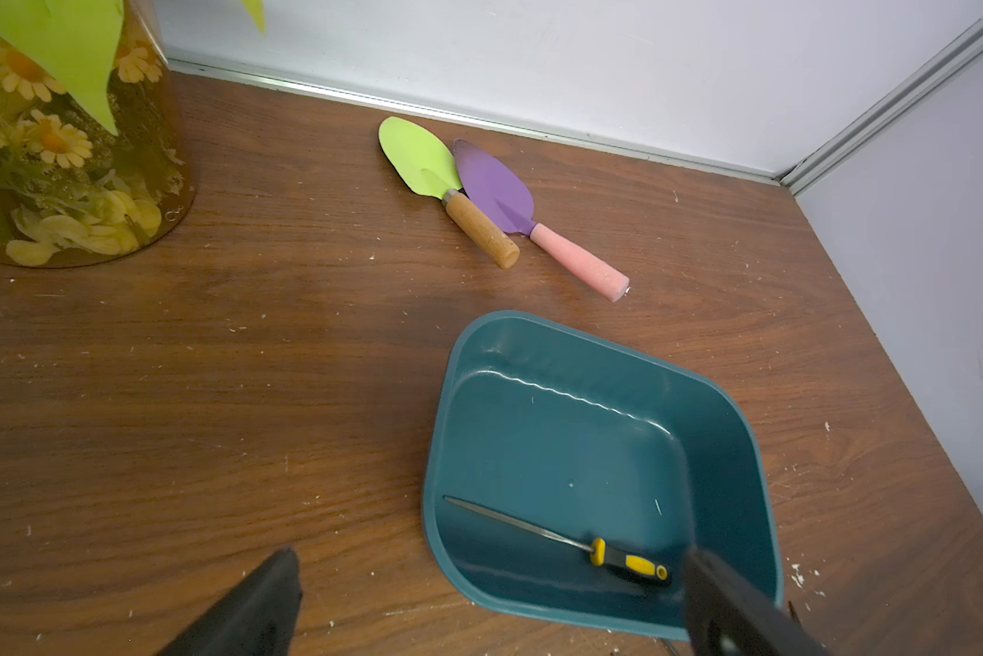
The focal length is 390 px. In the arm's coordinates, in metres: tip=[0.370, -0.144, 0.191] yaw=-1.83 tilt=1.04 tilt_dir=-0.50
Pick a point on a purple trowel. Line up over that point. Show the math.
Purple trowel: at (499, 193)
Spot straight below the gripper: (380, 571)
Gap right in the picture ≈ 0.076 m
Gap up in the picture ≈ 0.312 m
Picture right, in the arm's axes = (cos(yaw), sin(yaw)) = (cos(-1.83), sin(-1.83)) = (-0.256, -0.967)
Picture up, in the arm's axes = (-sin(yaw), cos(yaw)) = (0.967, -0.256)
Move = gap right × picture right + gap up × picture up = 0.076 × (-0.256, -0.967) + 0.312 × (0.967, -0.256) = (0.282, -0.153) m
Goal = tip + move = (0.370, -0.144) + (0.282, -0.153) = (0.652, -0.297) m
Distance to move = √(0.282² + (-0.153)²) = 0.321 m
Lined up to begin with (within 0.02 m)? 0.321 ≥ 0.02, so no
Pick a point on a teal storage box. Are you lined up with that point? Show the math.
Teal storage box: at (584, 438)
Spot straight below the gripper: (380, 571)
Gap right in the picture ≈ 0.150 m
Gap up in the picture ≈ 0.087 m
Picture right, in the arm's axes = (cos(yaw), sin(yaw)) = (cos(-1.83), sin(-1.83)) = (-0.256, -0.967)
Picture up, in the arm's axes = (-sin(yaw), cos(yaw)) = (0.967, -0.256)
Move = gap right × picture right + gap up × picture up = 0.150 × (-0.256, -0.967) + 0.087 × (0.967, -0.256) = (0.046, -0.167) m
Goal = tip + move = (0.370, -0.144) + (0.046, -0.167) = (0.416, -0.311) m
Distance to move = √(0.046² + (-0.167)²) = 0.173 m
Lined up (within 0.02 m)? 0.173 ≥ 0.02, so no
